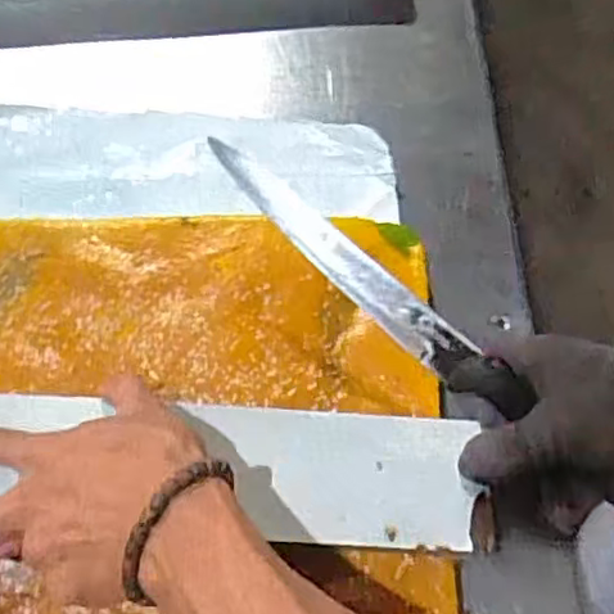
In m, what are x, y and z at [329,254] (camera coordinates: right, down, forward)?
(0.013, -0.032, 0.466)

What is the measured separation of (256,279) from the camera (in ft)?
1.696

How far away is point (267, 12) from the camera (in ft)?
2.358

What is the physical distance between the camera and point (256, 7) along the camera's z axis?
0.710 metres

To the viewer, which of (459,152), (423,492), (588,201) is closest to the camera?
(423,492)

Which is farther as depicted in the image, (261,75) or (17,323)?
(261,75)

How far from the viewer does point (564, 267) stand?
184.6cm

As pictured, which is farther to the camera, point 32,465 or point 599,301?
point 599,301

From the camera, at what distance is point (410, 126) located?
2.095 ft

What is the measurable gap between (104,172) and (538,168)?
1431mm

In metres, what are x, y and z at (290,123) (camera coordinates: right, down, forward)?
(-0.013, -0.143, 0.604)

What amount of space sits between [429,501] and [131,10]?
506 mm

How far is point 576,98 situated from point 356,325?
1.479 meters

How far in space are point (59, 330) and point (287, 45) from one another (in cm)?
30.9

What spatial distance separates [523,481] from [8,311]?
0.331m

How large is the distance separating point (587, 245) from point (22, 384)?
160.1 cm

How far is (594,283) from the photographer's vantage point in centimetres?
184.0

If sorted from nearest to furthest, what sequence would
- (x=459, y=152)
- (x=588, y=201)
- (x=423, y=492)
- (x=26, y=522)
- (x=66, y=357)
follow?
(x=26, y=522) < (x=423, y=492) < (x=66, y=357) < (x=459, y=152) < (x=588, y=201)

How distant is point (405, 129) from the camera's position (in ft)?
2.092

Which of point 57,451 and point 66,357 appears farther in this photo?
point 66,357

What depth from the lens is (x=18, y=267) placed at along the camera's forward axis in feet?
1.707

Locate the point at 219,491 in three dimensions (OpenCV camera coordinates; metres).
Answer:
(-0.039, 0.080, 0.352)

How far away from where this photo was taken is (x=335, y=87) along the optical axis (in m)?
0.644
